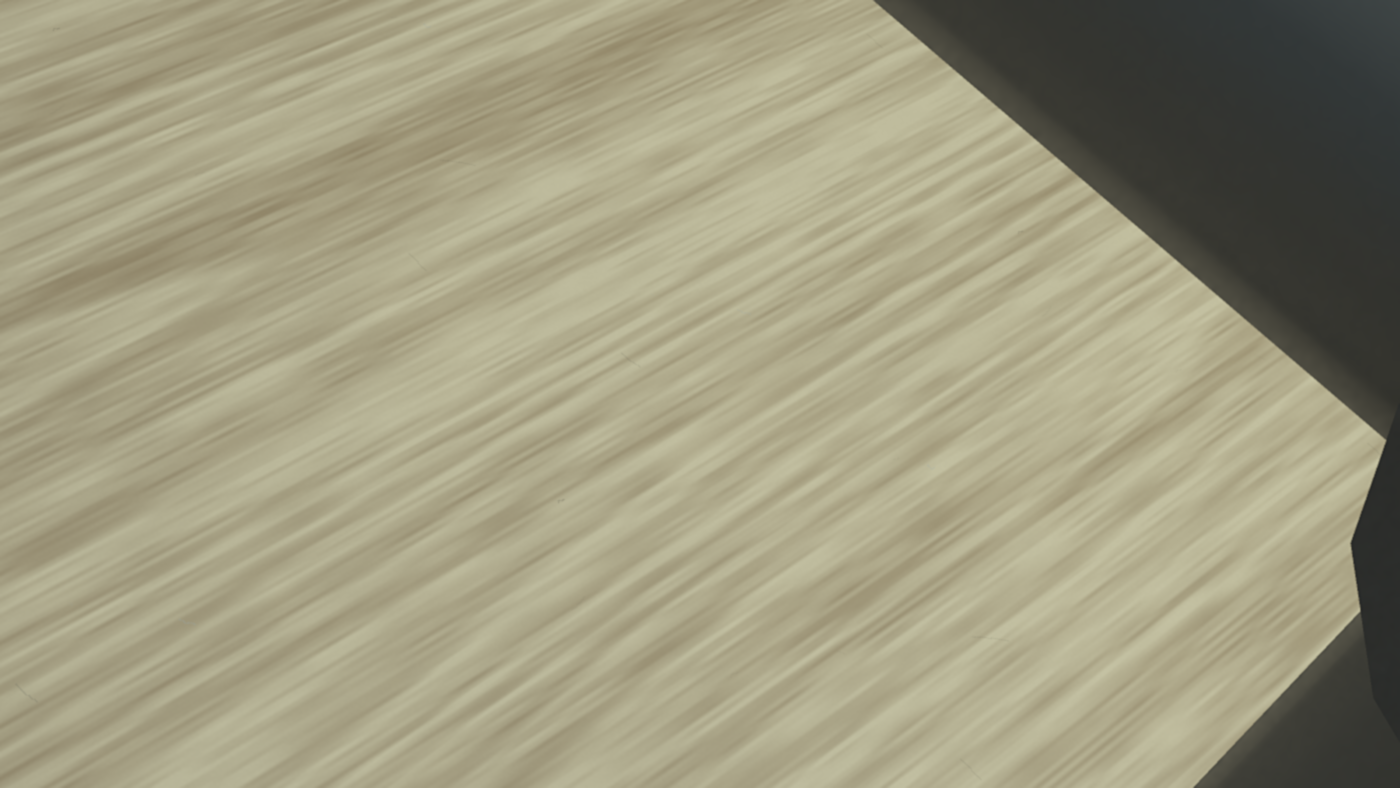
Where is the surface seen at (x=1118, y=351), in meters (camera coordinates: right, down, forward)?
(0.118, -0.012, 0.822)

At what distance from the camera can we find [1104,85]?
33.3cm

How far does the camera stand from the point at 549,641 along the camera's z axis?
2.243 feet

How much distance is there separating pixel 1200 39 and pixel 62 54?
1.670 feet

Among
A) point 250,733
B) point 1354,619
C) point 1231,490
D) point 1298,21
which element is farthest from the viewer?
point 1231,490

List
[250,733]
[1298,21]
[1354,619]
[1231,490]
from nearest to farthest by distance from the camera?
[1298,21] < [1354,619] < [250,733] < [1231,490]

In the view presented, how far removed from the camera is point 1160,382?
0.818 m

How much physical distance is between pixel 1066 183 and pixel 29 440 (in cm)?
33.5

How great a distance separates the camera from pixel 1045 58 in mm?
341

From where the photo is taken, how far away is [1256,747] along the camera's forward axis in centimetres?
34.2

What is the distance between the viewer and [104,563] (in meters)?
0.660

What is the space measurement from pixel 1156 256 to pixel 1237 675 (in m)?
0.159

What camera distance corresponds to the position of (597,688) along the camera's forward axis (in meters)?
0.678

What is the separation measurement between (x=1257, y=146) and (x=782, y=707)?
39.2 centimetres

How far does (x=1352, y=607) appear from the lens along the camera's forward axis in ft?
2.550

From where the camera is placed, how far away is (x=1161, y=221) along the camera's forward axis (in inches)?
13.24

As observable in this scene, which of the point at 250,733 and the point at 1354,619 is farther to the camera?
the point at 250,733

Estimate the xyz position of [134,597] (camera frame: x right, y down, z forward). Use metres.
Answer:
(-0.127, 0.046, 0.656)

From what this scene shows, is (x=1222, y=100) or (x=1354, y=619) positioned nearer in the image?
(x=1222, y=100)

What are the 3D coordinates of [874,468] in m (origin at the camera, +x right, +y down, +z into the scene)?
(0.045, 0.019, 0.758)

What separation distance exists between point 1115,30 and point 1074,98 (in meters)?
0.012

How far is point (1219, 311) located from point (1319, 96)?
0.548m

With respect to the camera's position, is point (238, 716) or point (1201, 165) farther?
point (238, 716)
